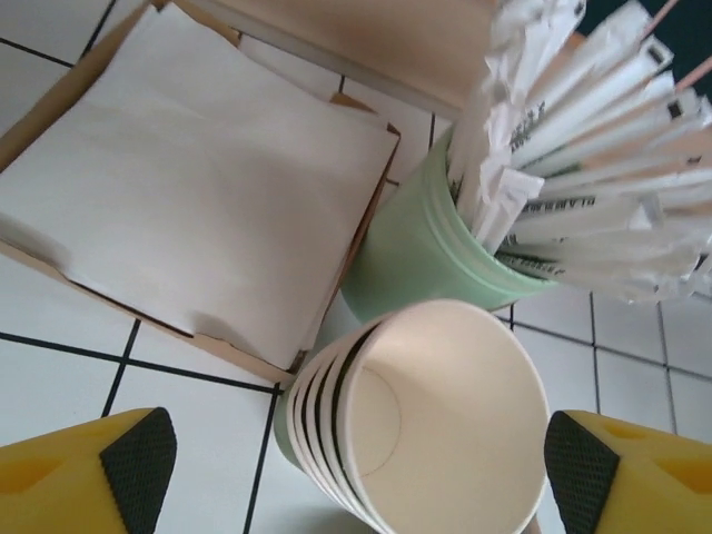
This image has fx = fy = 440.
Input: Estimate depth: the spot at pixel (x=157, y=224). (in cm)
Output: 27.3
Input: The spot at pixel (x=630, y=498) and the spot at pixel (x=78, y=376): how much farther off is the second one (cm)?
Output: 19.9
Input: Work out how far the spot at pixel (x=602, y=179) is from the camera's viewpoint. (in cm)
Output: 23.3
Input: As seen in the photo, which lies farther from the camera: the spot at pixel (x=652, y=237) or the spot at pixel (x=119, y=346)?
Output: spot at pixel (x=119, y=346)
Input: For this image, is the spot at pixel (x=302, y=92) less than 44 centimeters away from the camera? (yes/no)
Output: Yes.
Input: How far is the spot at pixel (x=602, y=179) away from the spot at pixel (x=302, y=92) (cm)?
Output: 22.1
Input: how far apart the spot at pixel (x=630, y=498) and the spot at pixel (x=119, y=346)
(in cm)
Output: 28.7
